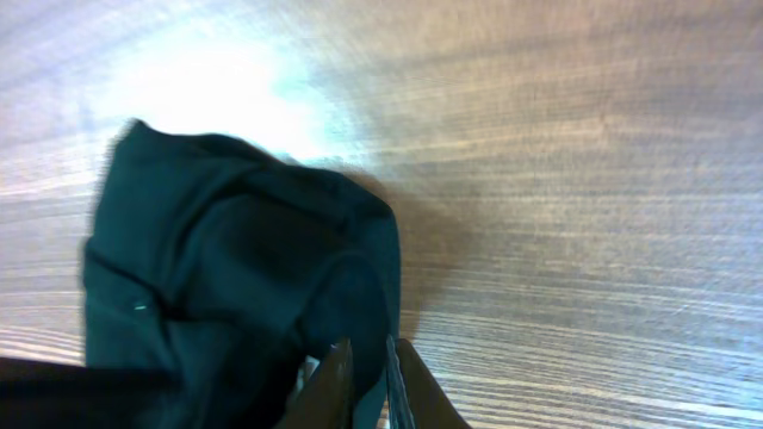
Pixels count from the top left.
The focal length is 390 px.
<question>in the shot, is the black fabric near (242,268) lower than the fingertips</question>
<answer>no</answer>
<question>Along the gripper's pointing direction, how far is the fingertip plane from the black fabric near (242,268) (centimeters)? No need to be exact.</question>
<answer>around 10 centimeters</answer>
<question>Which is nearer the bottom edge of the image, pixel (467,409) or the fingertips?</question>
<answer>pixel (467,409)</answer>
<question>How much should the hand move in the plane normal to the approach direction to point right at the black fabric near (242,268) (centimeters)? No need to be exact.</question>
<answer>left: 7 centimeters and down: 4 centimeters</answer>
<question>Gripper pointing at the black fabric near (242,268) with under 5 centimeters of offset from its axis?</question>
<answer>no</answer>
